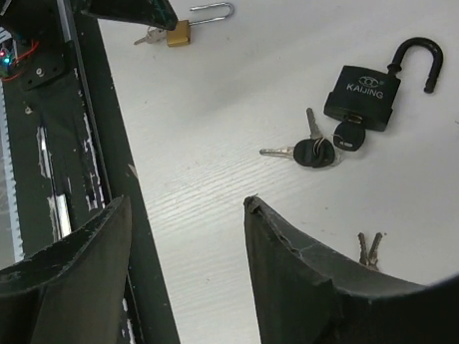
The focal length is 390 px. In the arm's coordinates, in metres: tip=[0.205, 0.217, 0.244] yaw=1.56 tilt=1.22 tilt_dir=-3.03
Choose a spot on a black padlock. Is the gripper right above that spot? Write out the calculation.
Black padlock: at (362, 99)
Going straight down, the gripper lands at: (270, 250)
Offset right in the image ≈ 0.095 m
Offset up in the image ≈ 0.127 m
Image right, in the arm's axes = (cos(yaw), sin(yaw)) = (cos(1.56), sin(1.56)) = (0.011, 1.000)
Image up, in the arm's axes = (-sin(yaw), cos(yaw)) = (-1.000, 0.011)
Move = offset right * image right + offset up * image up = 0.095 * (0.011, 1.000) + 0.127 * (-1.000, 0.011) = (-0.126, 0.096) m
New position = tip + move = (0.205, 0.217) + (-0.126, 0.096) = (0.079, 0.313) m
Length of the move = sqrt((-0.126)^2 + 0.096^2) = 0.158 m
Lined up (within 0.02 m)? 0.158 >= 0.02, so no
